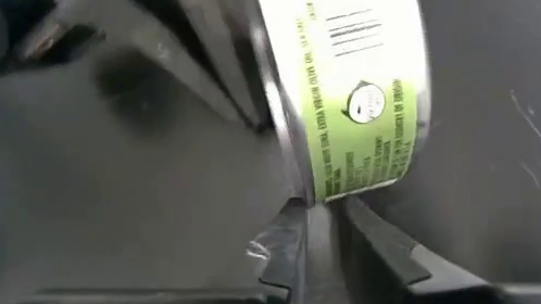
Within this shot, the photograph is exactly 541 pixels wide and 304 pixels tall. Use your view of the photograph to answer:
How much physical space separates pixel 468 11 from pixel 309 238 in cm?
11.4

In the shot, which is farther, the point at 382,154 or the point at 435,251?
the point at 435,251

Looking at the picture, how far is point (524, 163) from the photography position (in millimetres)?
120

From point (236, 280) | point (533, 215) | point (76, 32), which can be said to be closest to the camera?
point (236, 280)

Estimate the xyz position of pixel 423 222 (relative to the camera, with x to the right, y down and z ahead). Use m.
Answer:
(0.057, 0.026, 0.127)

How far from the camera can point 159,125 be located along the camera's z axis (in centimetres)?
17.9

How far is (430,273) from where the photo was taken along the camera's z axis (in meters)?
0.060

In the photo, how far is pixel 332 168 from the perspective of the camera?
0.089 meters

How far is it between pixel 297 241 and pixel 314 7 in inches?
1.88

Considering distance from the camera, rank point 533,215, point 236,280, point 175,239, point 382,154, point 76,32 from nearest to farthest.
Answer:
point 236,280 < point 382,154 < point 533,215 < point 175,239 < point 76,32

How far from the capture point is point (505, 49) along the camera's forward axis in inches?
5.15

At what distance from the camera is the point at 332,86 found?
7.1 centimetres

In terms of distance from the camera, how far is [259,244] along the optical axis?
74mm

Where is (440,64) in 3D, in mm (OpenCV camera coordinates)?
(69, -35, 138)

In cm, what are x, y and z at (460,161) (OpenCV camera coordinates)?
(7.1, 0.3, 12.8)

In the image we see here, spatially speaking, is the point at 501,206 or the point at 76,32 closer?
the point at 501,206

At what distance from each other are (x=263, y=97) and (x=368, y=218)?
79mm

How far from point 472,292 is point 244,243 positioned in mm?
117

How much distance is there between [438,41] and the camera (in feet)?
0.462

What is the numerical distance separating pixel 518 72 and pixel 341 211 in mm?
94

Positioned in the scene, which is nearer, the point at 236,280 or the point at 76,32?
the point at 236,280

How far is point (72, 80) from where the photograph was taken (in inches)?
8.16

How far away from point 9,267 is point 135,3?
0.155 meters
